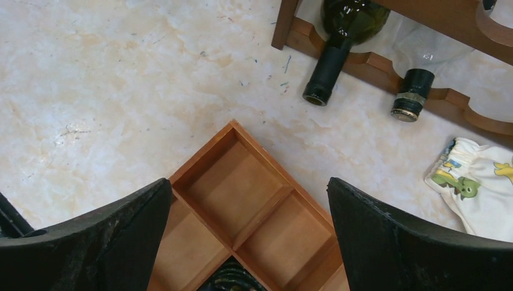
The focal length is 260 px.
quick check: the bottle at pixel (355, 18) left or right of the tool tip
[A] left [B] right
B
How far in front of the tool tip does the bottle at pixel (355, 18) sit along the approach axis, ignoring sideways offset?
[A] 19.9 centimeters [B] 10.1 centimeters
A
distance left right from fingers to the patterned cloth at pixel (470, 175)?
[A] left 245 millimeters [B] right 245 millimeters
B
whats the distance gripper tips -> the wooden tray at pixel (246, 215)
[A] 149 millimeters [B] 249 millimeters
A
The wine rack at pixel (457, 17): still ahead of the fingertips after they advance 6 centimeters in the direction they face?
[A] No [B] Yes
B
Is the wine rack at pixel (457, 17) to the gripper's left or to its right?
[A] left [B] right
B
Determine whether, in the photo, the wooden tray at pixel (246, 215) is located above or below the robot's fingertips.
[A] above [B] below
B
